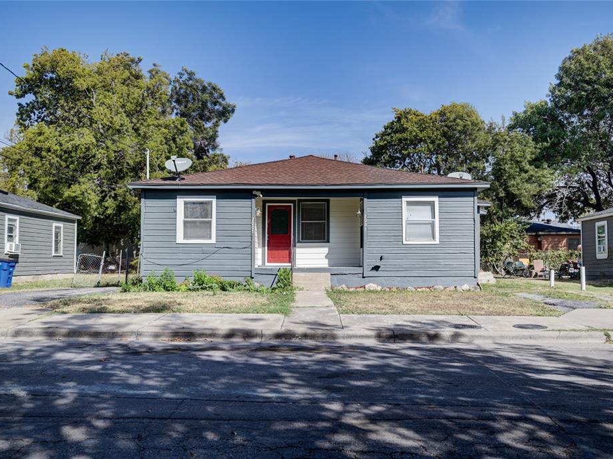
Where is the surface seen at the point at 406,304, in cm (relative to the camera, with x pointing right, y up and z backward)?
(226, -168, -1097)

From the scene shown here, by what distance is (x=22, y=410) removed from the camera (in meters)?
4.18

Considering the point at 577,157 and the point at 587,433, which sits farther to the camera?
the point at 577,157

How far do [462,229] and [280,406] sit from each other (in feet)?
37.5

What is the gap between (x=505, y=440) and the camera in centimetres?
357

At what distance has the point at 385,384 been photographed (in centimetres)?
505

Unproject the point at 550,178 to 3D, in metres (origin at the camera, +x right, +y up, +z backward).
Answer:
(13.83, 2.90, -27.51)

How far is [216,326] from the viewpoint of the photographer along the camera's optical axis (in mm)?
8002

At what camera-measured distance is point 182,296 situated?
12.2m

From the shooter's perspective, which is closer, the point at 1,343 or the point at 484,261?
the point at 1,343

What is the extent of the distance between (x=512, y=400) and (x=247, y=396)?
2473 millimetres

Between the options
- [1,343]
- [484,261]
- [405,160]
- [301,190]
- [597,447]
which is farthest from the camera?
[405,160]

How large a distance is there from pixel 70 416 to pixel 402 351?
4322 millimetres

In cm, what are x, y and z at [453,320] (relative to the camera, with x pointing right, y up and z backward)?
(264, -165, -876)

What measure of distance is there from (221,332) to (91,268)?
2236 centimetres

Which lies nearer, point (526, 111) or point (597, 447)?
point (597, 447)

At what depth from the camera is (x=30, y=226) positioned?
21029 mm

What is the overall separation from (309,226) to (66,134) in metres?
19.1

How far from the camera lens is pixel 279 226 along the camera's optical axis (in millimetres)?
15943

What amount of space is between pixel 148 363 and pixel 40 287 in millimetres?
12265

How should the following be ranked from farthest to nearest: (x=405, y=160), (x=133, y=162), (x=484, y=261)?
(x=405, y=160) > (x=133, y=162) > (x=484, y=261)

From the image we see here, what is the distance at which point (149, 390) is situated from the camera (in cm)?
483

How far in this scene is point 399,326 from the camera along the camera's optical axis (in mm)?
8131
